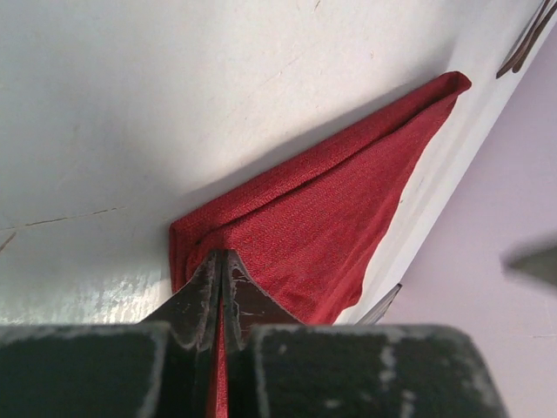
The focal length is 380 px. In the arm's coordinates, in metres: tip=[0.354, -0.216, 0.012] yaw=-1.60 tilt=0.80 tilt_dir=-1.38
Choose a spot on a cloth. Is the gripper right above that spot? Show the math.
Cloth: at (301, 221)
Going straight down, the gripper lands at: (213, 249)
Offset right in the picture ~ 0.055 m
Offset up in the picture ~ -0.017 m (measured in the arm's xy plane; from this camera angle, the point appears above the landing spot)
Picture right, in the arm's axes = (cos(yaw), sin(yaw)) = (cos(-1.60), sin(-1.60)) = (-0.029, -1.000)
Picture up, in the arm's axes = (-sin(yaw), cos(yaw)) = (1.000, -0.029)
Move = offset right * picture right + offset up * picture up = 0.055 * (-0.029, -1.000) + (-0.017) * (1.000, -0.029) = (-0.019, -0.055) m
Goal = tip + move = (0.354, -0.216) + (-0.019, -0.055) = (0.335, -0.271) m
Distance to move = sqrt((-0.019)**2 + (-0.055)**2) = 0.058 m
Lined up (within 0.02 m)? 0.058 >= 0.02, so no
